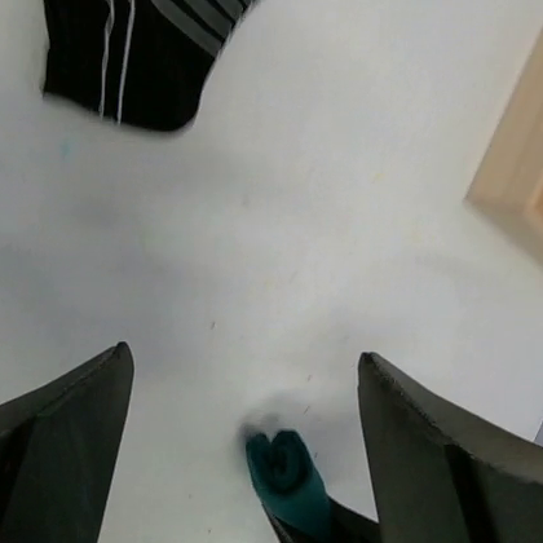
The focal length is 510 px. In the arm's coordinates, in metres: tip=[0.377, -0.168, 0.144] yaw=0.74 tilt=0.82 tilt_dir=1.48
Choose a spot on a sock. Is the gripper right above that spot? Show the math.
Sock: pixel (132, 52)
Where the gripper would land: (86, 258)
Gap right in the image ~ 0.028 m
Gap up in the image ~ 0.093 m
Image right, in the arm's axes = (cos(yaw), sin(yaw)) = (cos(0.74), sin(0.74)) = (0.738, 0.674)
Image up, in the arm's axes = (-sin(yaw), cos(yaw)) = (-0.674, 0.738)
Move = gap right * image right + gap up * image up = 0.028 * (0.738, 0.674) + 0.093 * (-0.674, 0.738) = (-0.042, 0.088) m
New position = tip + move = (0.377, -0.168) + (-0.042, 0.088) = (0.335, -0.080) m
Length of the move = sqrt((-0.042)**2 + 0.088**2) = 0.098 m
Lined up (within 0.02 m)? 0.098 >= 0.02, so no
